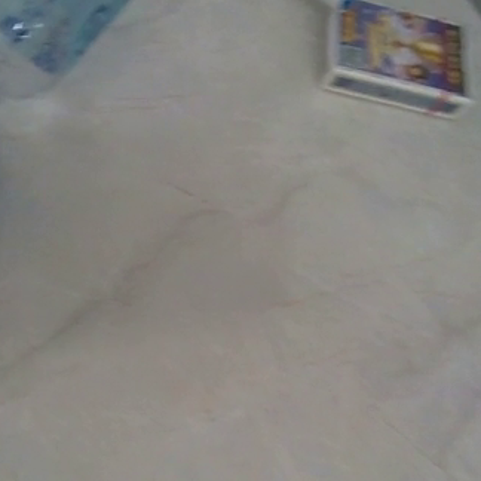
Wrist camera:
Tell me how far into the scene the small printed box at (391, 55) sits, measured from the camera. 335 mm
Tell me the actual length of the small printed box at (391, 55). 85 mm
